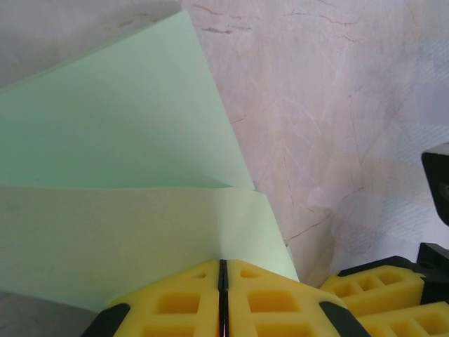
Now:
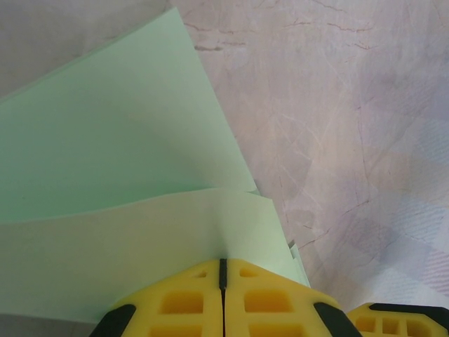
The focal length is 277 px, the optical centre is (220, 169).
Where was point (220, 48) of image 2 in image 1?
[230, 31]
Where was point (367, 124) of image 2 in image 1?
[358, 112]
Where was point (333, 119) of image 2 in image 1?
[328, 105]
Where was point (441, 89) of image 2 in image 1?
[419, 83]
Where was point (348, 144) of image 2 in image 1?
[342, 130]
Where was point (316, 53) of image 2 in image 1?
[311, 41]
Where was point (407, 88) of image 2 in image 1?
[390, 80]
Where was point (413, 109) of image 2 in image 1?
[396, 100]
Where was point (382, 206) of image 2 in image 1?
[375, 193]
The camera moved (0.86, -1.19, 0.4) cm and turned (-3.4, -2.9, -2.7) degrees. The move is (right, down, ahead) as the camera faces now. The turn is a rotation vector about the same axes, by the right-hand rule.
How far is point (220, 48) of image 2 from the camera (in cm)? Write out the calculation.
Same point in image 1: (230, 31)
Lens distortion: small
With the camera's turn undone = (230, 31) rotated by (3.4, 2.9, 2.7) degrees = (252, 10)
Shift in y = 10 - 48 = -38 px
Pixels from centre = 10 - 169 = -159 px
Depth = (focal length * move down - pixels from centre * move ahead) / shift = (277 * (-1.19) - (-159) * 0.4) / (-38) = (-329.63 - (-63.6)) / (-38) = -266.03 / (-38) = 7.0 cm
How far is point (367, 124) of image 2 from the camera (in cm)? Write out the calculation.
Same point in image 1: (358, 112)
Lens distortion: small
With the camera's turn undone = (358, 112) rotated by (3.4, 2.9, 2.7) degrees = (381, 100)
Shift in y = 100 - 124 = -24 px
Pixels from centre = 100 - 169 = -69 px
Depth = (focal length * move down - pixels from centre * move ahead) / shift = (277 * (-1.19) - (-69) * 0.4) / (-24) = (-329.63 - (-27.6)) / (-24) = -302.03 / (-24) = 12.6 cm
